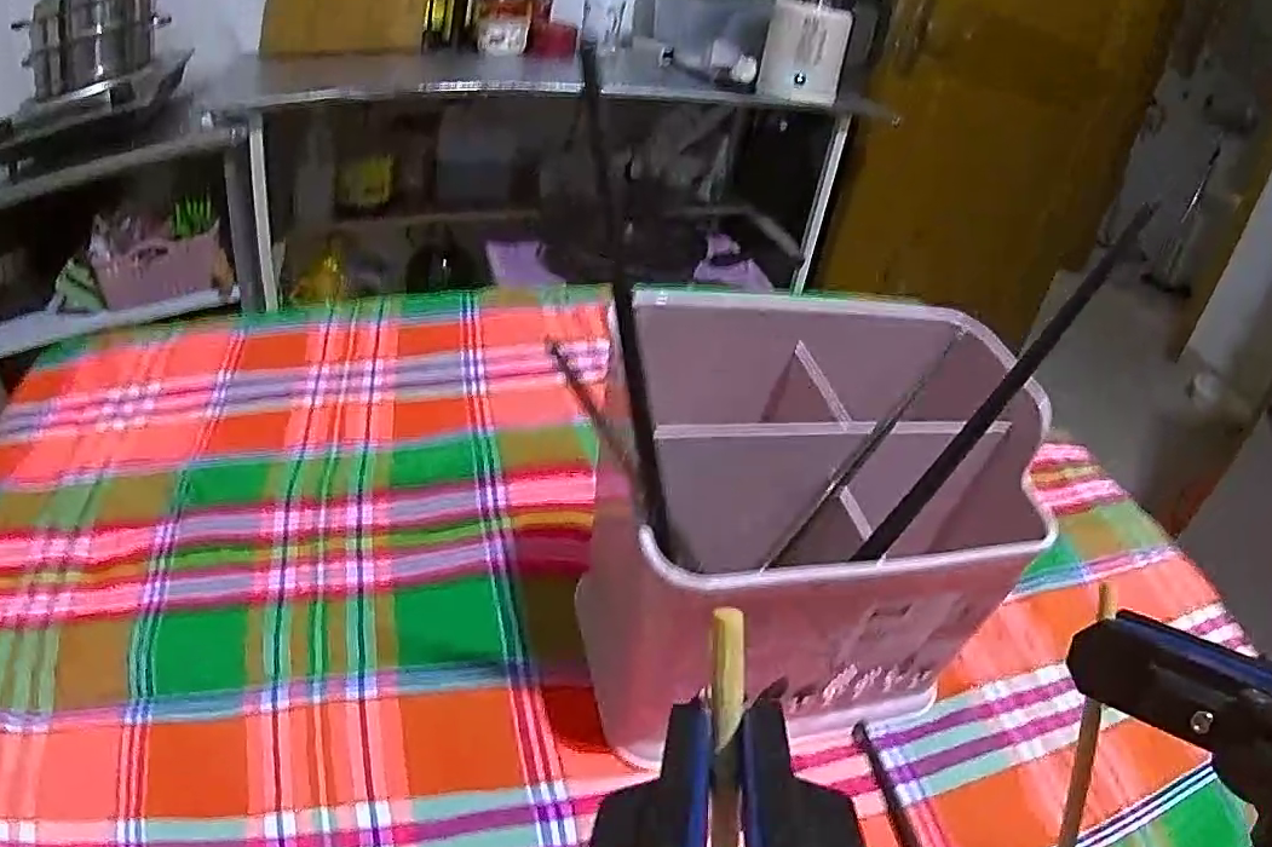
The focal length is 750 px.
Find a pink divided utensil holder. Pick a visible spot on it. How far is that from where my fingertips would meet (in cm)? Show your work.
Where the fingertips would meet: at (719, 727), depth ~ 13.1 cm
Pink divided utensil holder: at (767, 392), depth ~ 27.1 cm
Forward = object depth - fingertip depth = 27.1 - 13.1 = 14.0 cm
Right of the fingertips ~ 1.8 cm
Down from the fingertips ~ -8.6 cm
Straight-line distance = sqrt(forward**2 + right**2 + down**2) = sqrt(14.0**2 + 1.8**2 + (-8.6)**2) = 16.5 cm
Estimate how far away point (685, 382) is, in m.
0.255
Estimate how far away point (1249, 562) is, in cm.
96.3
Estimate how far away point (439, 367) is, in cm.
42.5
